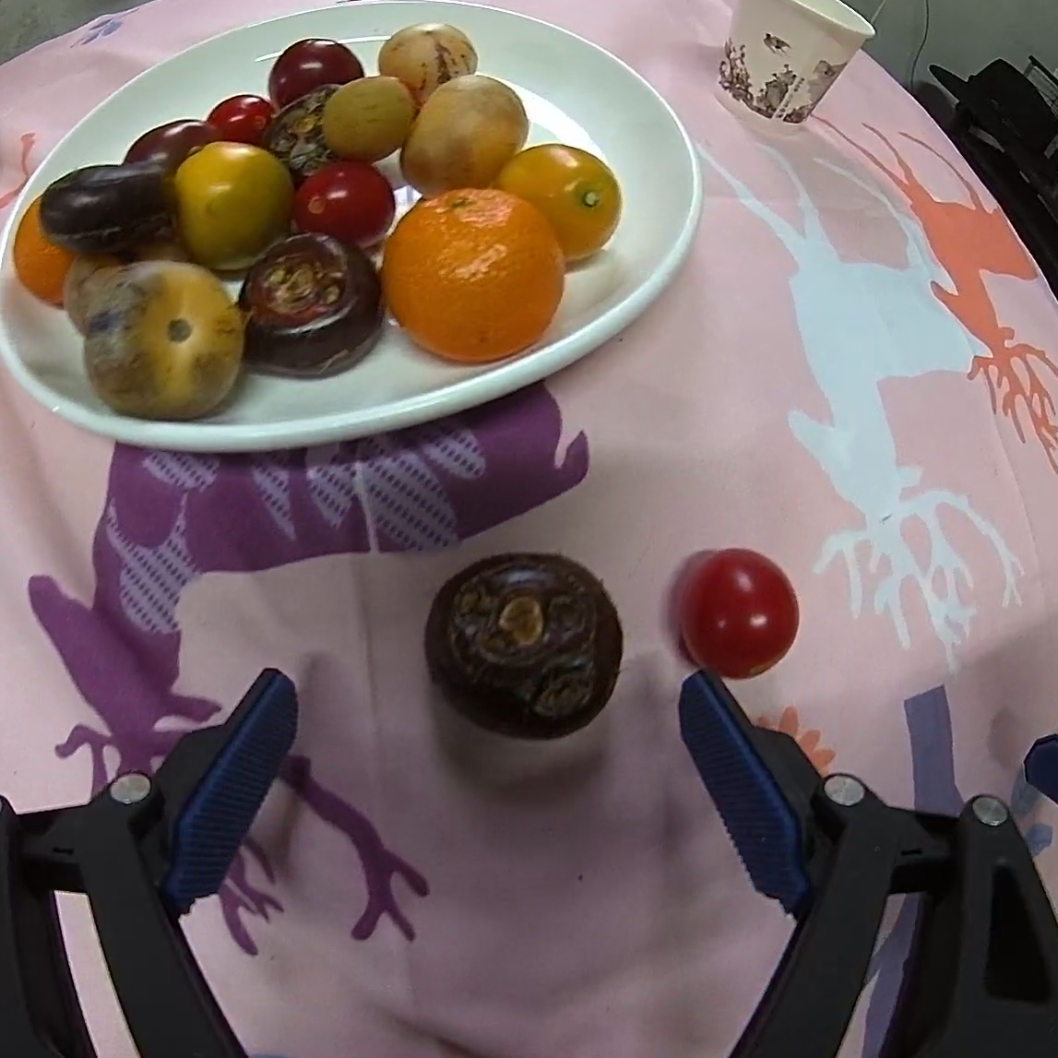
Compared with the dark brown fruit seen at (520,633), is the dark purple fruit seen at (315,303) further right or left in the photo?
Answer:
left
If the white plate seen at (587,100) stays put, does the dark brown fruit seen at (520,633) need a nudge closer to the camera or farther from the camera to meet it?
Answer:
farther
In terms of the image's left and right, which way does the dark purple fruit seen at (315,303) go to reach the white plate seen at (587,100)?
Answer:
right
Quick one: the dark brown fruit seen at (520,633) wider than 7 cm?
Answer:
nope
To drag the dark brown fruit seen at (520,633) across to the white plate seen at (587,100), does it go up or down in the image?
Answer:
up
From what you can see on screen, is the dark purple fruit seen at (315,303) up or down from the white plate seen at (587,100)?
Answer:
down
